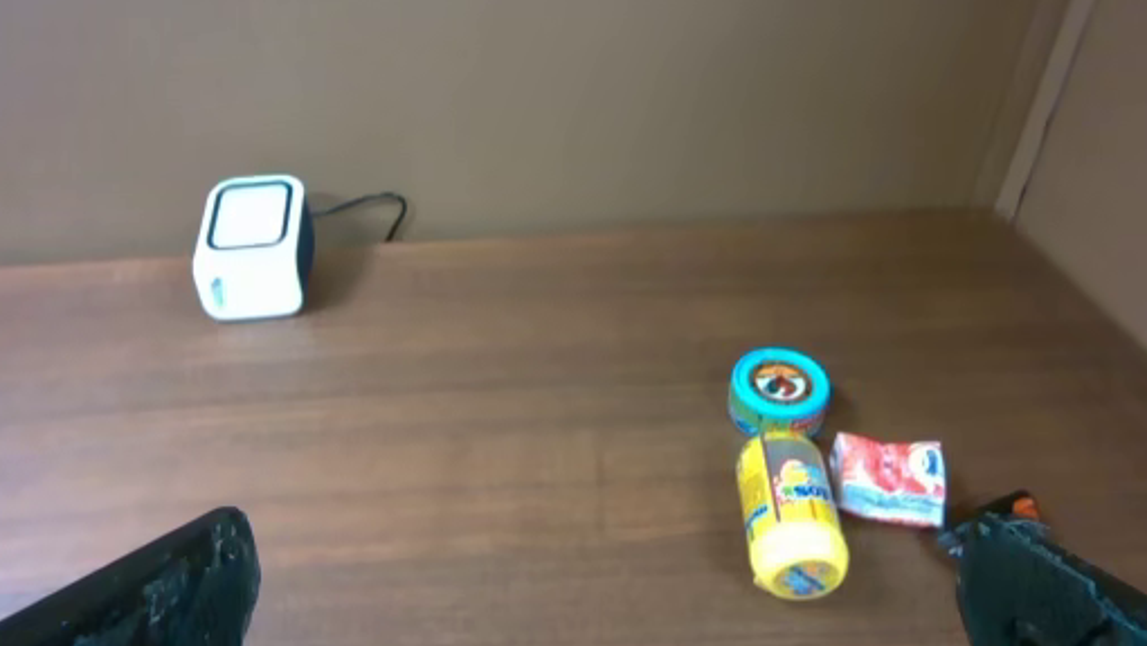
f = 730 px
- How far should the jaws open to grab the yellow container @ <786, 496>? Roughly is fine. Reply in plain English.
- Edge to edge, the yellow container @ <786, 496> spans 0.05 m.
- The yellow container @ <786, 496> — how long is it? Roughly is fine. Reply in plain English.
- Taking its longest dimension, the yellow container @ <786, 496> measures about 0.10 m.
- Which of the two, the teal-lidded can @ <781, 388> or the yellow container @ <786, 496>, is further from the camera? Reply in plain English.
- Of the pair the teal-lidded can @ <781, 388> and the yellow container @ <786, 496>, the one farther out is the teal-lidded can.
